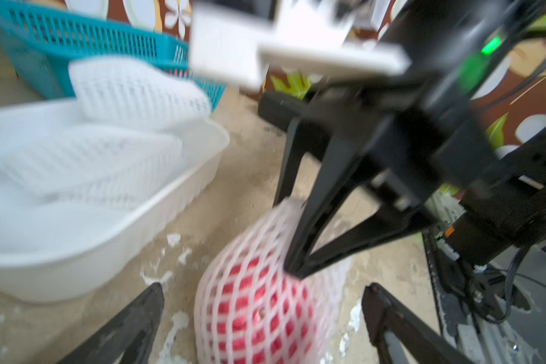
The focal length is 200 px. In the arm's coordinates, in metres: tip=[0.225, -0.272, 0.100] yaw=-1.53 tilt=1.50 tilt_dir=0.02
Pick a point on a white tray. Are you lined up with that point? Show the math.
White tray: at (34, 255)
Spot straight below the gripper: (258, 307)
Offset right in the image: about -0.114 m
Offset up in the image: about 0.014 m
Image right, in the arm's axes = (cos(yaw), sin(yaw)) = (cos(-1.53), sin(-1.53)) = (0.041, -0.999)
Image up, in the arm's axes = (-sin(yaw), cos(yaw)) = (0.999, 0.041)
Move = offset right * image right + offset up * image up = -0.114 * (0.041, -0.999) + 0.014 * (0.999, 0.041) = (0.009, 0.114) m
Target = tip + move = (0.225, -0.272) + (0.009, 0.114) = (0.234, -0.158) m
Distance to move = sqrt(0.009^2 + 0.114^2) = 0.114 m
Lined up (within 0.02 m)? 0.114 >= 0.02, so no
